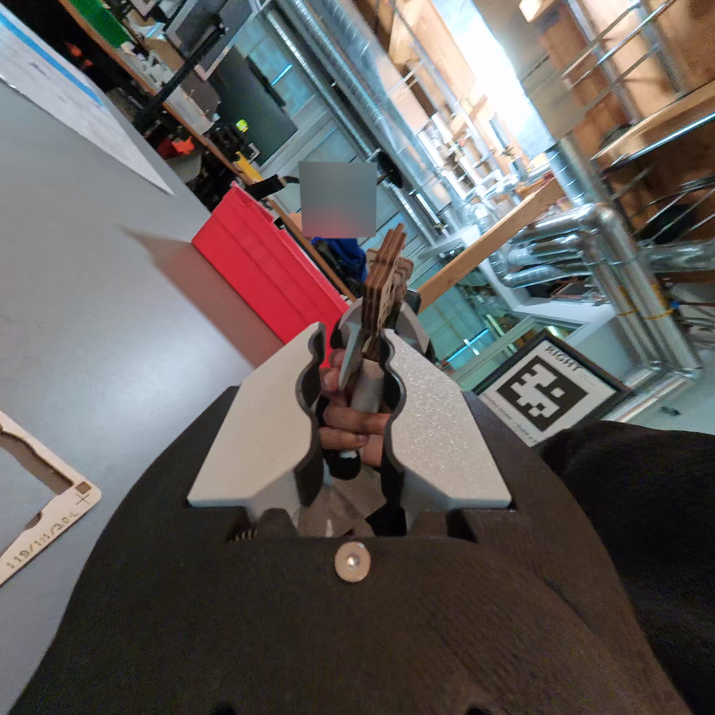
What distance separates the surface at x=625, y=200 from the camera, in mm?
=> 2727 mm
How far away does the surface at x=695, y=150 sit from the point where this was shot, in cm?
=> 224.4 cm
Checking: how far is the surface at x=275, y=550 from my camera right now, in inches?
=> 2.0 in
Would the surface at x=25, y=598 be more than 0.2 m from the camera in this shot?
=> no
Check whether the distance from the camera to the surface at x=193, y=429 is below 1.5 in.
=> no
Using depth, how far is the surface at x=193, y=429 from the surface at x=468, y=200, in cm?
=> 498.3 cm
